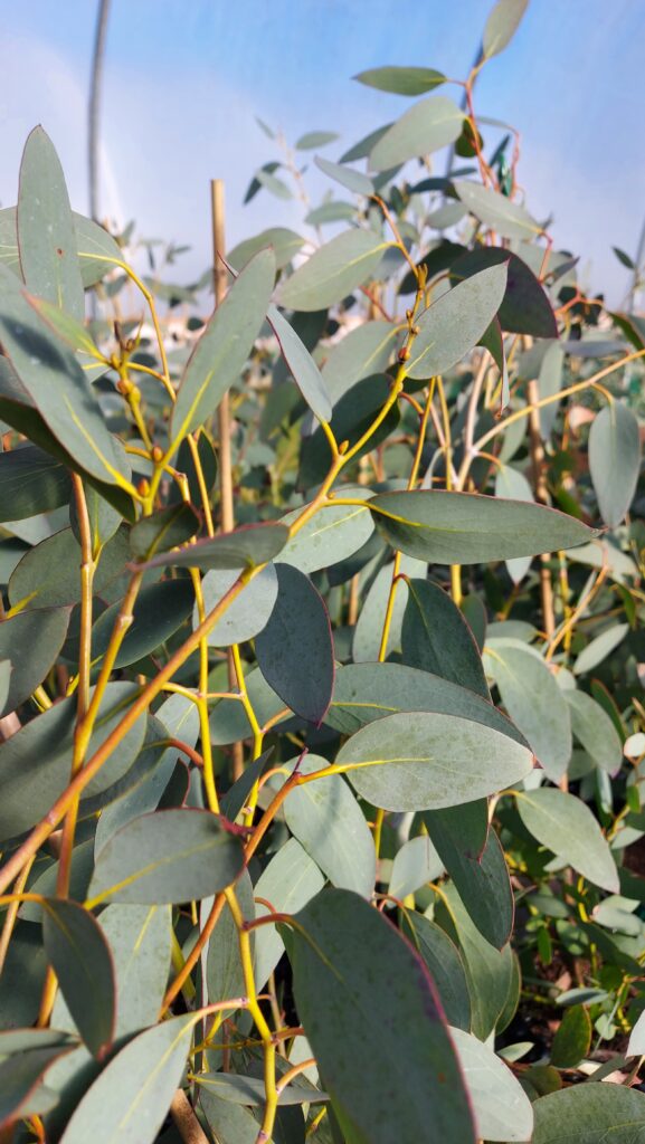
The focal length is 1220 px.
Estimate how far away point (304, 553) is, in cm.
43.8
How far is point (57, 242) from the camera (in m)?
0.355
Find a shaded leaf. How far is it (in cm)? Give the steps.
Pixel: (82, 970)
Opposite edges: (59, 899), (104, 1055)
Apparent span = √((104 − 59)² + (1055 − 899)²) = 162 px
Physical span ≈ 4.1 cm
Distance = focal length × physical span / apparent span = 1220 × 4.1 / 162 = 30.9 cm
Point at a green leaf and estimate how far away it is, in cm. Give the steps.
Pixel: (472, 525)
Opposite edges: (373, 516), (594, 534)
Apparent span = √((594 − 373)² + (534 − 516)²) = 222 px
Physical span ≈ 6.8 cm
Distance = focal length × physical span / apparent span = 1220 × 6.8 / 222 = 37.4 cm
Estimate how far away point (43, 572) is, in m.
0.415
